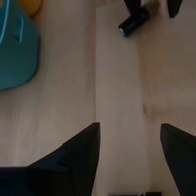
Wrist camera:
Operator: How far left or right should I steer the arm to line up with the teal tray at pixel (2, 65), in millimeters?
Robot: left 118mm
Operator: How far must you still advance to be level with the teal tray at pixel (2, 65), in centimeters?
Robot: about 7.4cm
